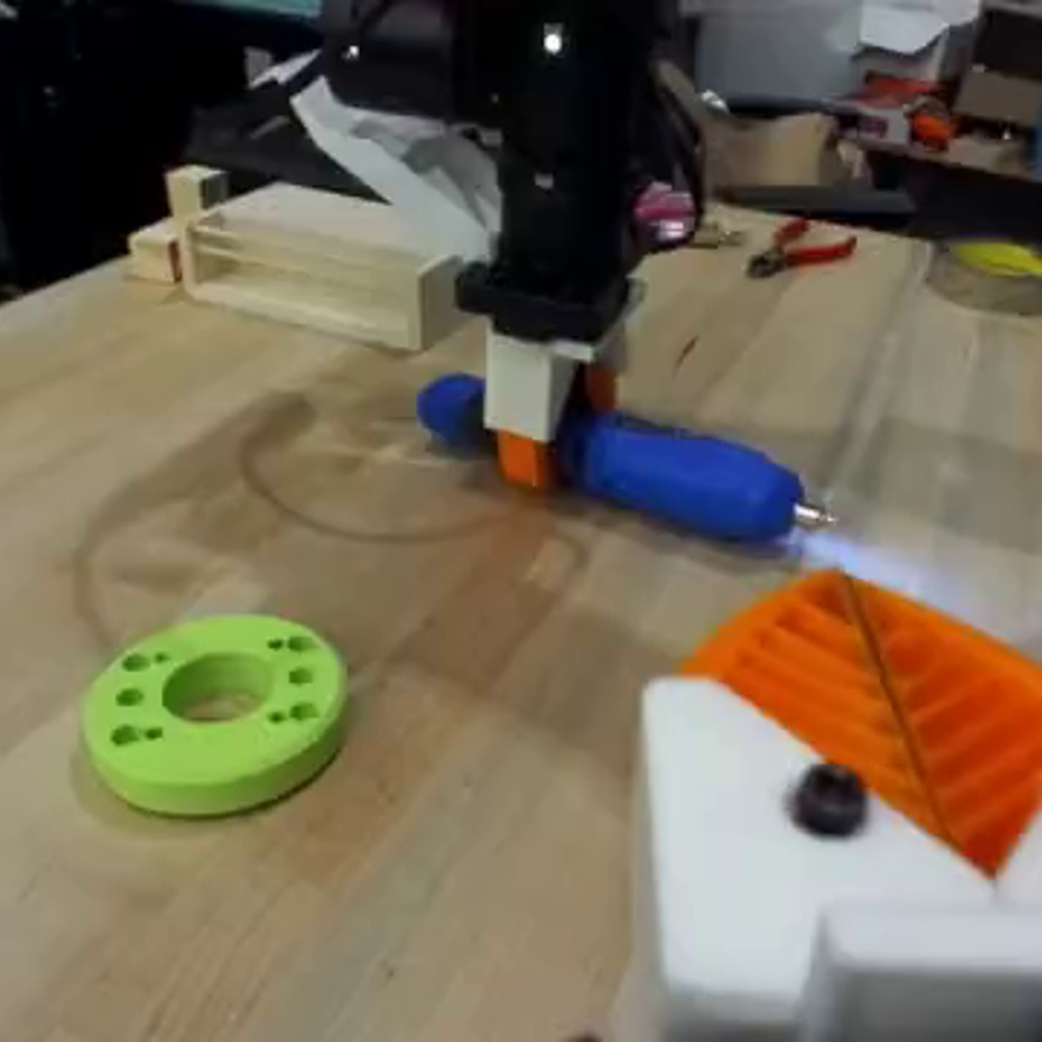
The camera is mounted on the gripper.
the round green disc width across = 87 mm
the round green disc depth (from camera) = 386 mm
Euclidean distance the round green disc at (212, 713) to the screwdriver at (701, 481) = 235 mm
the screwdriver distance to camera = 491 mm
